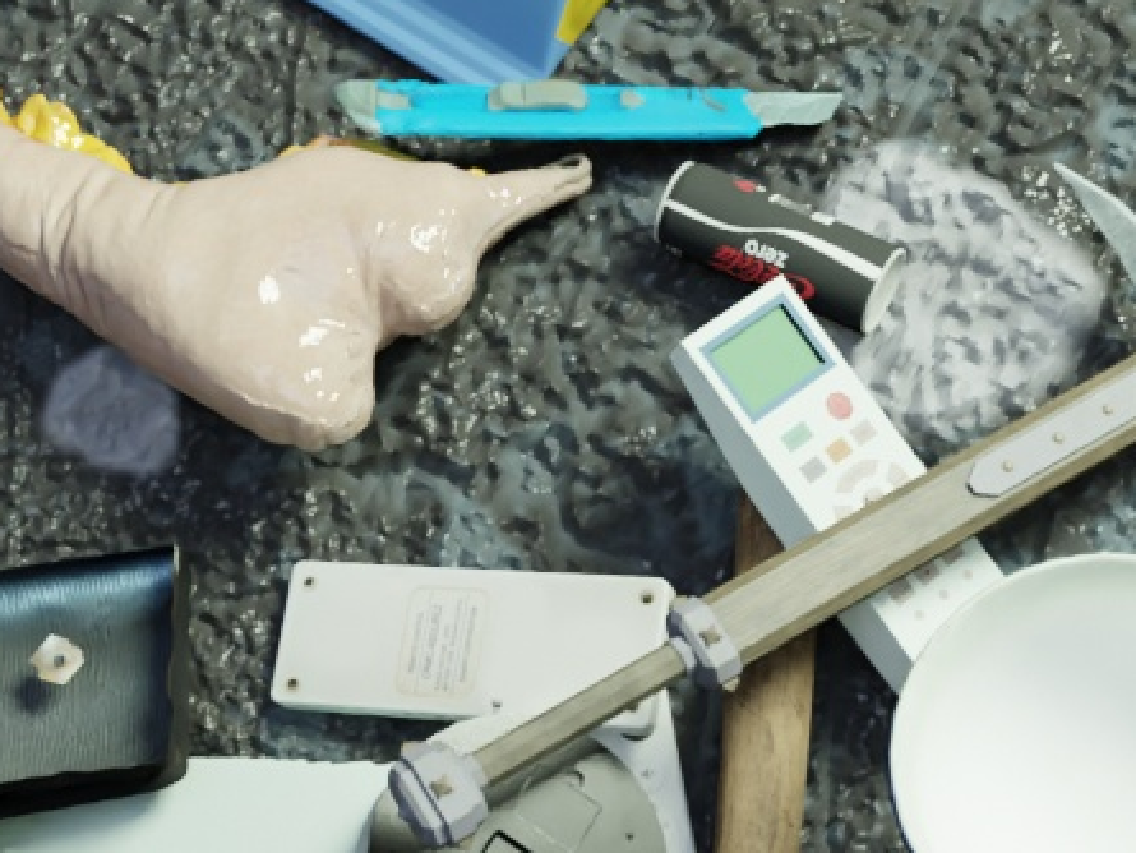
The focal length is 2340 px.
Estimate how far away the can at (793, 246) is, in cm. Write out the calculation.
Edges: (661, 195), (884, 291)
Actual size ≈ 8.2 cm
Size in pixels = sqrt((884 - 661)^2 + (291 - 195)^2) = 243 px
Depth = focal length * actual size / size in pixels = 2340 * 8.2 / 243 = 79.0 cm
